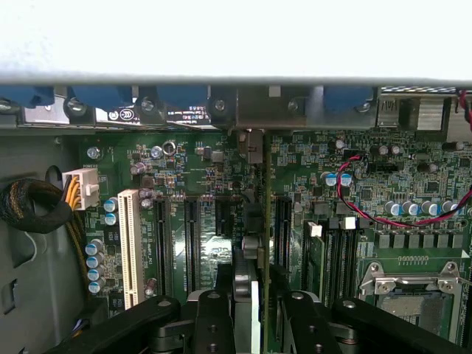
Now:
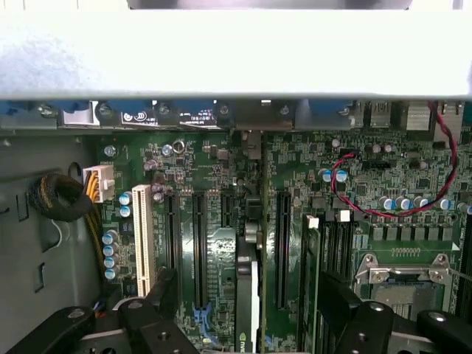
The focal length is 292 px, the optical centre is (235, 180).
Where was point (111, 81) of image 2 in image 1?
[63, 59]
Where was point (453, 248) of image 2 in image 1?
[463, 255]
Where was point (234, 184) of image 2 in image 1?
[230, 188]
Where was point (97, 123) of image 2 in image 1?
[67, 121]
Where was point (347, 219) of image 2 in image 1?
[353, 226]
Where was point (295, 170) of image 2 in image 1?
[295, 174]
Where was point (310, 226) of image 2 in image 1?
[313, 234]
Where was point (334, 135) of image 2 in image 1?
[338, 135]
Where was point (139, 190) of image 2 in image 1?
[126, 196]
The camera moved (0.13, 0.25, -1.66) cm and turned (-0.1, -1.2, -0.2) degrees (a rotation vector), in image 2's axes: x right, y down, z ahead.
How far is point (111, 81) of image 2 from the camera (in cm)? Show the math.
Same point in image 1: (63, 59)
Lens distortion: small
Without the rotation = (63, 59) rotated by (0.1, 1.2, 0.2) degrees = (71, 59)
Shift in x = 71 - 111 = -40 px
Pixels from centre = 71 - 235 = -164 px
Depth = (focal length · move right - pixels from centre · move ahead) / shift = (292 · 0.13 - (-164) · (-1.66)) / (-40) = (37.96 - 272.24) / (-40) = -234.28 / (-40) = 5.9 cm
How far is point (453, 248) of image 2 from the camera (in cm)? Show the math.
Same point in image 1: (463, 255)
Lens distortion: small
Without the rotation = (463, 255) rotated by (0.1, 1.2, 0.2) degrees = (473, 257)
Shift in x = 473 - 453 = 20 px
Pixels from centre = 473 - 235 = 238 px
Depth = (focal length · move right - pixels from centre · move ahead) / shift = (292 · 0.13 - 238 · (-1.66)) / 20 = (37.96 - (-395.08)) / 20 = 433.04 / 20 = 21.7 cm
